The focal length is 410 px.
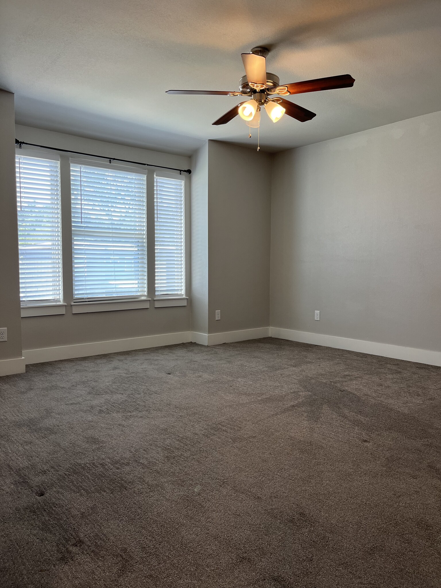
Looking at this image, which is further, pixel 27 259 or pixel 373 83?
pixel 27 259

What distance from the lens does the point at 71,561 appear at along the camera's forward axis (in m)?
1.40

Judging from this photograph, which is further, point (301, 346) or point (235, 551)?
point (301, 346)

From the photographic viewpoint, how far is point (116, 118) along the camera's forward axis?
4.27m

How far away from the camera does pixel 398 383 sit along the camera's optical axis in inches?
140

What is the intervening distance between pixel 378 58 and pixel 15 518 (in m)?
3.60

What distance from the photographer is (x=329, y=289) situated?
17.1 ft

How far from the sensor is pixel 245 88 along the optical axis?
2889mm

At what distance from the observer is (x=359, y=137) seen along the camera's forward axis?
4.79 metres

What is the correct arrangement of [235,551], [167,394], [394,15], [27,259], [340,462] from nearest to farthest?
[235,551]
[340,462]
[394,15]
[167,394]
[27,259]

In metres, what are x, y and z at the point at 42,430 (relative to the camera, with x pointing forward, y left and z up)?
(2.55, 1.11, -0.85)

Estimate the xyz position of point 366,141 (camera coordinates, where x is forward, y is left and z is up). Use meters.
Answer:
(4.72, -1.69, 1.76)

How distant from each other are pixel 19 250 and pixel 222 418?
2.85 meters

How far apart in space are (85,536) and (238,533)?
0.57 metres

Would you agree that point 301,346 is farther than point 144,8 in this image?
Yes

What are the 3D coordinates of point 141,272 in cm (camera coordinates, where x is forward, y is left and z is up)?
(516, 100, 27)

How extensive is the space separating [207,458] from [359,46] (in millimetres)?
2905

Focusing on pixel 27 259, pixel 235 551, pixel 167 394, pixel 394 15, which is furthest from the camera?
pixel 27 259

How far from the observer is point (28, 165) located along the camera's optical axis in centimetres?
425

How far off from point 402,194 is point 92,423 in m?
3.83

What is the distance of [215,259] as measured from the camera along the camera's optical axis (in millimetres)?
5293

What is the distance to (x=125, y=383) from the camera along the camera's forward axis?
3.57m

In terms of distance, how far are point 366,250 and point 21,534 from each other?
432cm
